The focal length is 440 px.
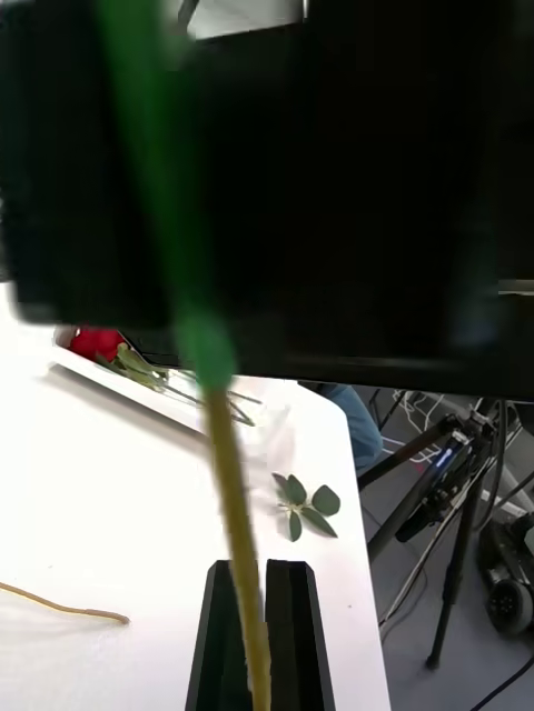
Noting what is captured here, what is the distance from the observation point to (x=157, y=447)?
1.910 feet

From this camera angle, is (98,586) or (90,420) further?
(90,420)

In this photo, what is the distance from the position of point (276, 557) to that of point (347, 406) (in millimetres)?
1164

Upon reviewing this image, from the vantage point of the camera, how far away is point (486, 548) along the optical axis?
2.16 meters

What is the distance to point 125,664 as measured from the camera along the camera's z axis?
331mm

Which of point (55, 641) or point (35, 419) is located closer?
point (55, 641)

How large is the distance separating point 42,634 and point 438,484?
40.67 inches

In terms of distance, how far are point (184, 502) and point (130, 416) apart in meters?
0.16

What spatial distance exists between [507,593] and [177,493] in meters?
1.90

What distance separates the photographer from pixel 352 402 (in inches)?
65.19

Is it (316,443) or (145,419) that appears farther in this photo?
(316,443)

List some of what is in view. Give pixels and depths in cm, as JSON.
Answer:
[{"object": "red flower", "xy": [96, 340], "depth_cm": 62.5}]

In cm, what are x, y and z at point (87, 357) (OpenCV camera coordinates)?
(-25.7, 0.2, 63.1)

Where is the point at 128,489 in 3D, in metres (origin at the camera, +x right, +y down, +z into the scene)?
(-0.154, 0.151, 0.492)

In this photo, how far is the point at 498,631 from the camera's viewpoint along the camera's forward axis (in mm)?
1757

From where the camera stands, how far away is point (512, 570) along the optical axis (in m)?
1.94

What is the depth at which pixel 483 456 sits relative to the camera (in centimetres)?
108.1

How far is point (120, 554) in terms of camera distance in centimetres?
41.3
